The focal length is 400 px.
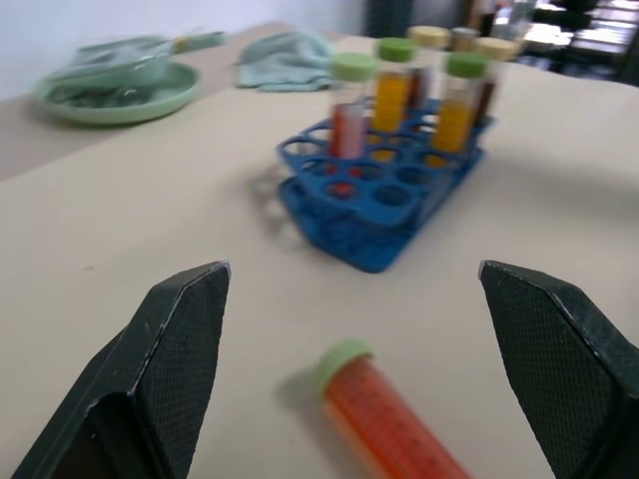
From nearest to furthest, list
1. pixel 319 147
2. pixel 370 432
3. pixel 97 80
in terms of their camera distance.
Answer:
pixel 370 432, pixel 319 147, pixel 97 80

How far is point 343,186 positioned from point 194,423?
0.236 metres

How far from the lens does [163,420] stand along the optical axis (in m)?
0.063

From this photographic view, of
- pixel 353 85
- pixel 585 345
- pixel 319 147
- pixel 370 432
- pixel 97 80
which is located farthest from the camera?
pixel 97 80

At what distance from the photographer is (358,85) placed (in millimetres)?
281

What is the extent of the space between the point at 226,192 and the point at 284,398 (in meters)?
0.207

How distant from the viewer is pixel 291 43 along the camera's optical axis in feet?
1.972

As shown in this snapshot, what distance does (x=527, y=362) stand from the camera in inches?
3.17

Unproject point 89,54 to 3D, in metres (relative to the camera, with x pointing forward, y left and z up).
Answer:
(0.532, 0.317, 0.256)

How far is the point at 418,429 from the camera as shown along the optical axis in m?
0.174

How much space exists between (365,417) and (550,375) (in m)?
0.122

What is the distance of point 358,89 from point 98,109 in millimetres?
311

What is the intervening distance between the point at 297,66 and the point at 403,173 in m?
0.359

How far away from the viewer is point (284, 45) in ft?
1.983

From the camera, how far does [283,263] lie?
283 millimetres

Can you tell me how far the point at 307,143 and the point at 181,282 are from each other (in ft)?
0.915

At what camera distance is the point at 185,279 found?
0.081m

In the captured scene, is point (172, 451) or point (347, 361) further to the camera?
point (347, 361)

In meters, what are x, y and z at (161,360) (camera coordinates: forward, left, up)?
(0.064, 0.026, -0.020)

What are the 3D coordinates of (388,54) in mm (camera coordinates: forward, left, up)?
(324, -56, 155)

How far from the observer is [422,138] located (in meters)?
0.358

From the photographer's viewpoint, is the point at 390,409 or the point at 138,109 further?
the point at 138,109

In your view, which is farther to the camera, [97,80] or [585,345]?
[97,80]
